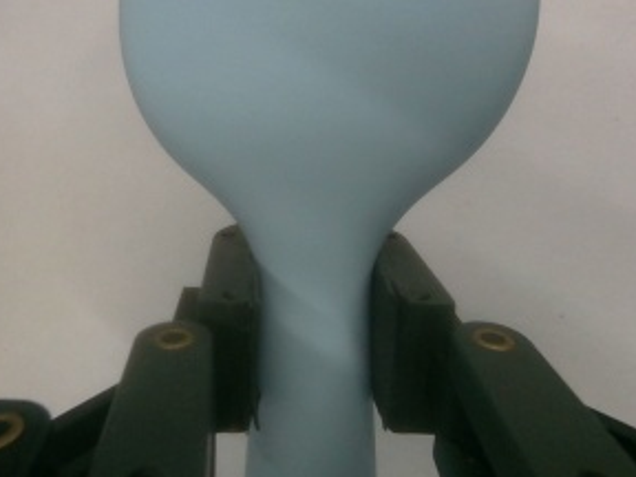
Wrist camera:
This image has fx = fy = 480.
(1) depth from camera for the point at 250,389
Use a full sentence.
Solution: The estimated depth of the point at 250,389 from the camera is 75 mm.
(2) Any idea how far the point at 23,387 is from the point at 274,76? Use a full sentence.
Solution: The distance of the point at 23,387 from the point at 274,76 is about 159 mm.
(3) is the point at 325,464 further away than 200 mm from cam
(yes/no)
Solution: No.
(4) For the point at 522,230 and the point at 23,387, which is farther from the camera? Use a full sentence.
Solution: When the point at 522,230 and the point at 23,387 are compared by camera distance, the farther is the point at 522,230.
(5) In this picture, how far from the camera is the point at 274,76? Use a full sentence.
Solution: The picture puts the point at 274,76 at a depth of 76 mm.
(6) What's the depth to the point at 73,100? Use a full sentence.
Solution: The scene depth at the point at 73,100 is 231 mm.
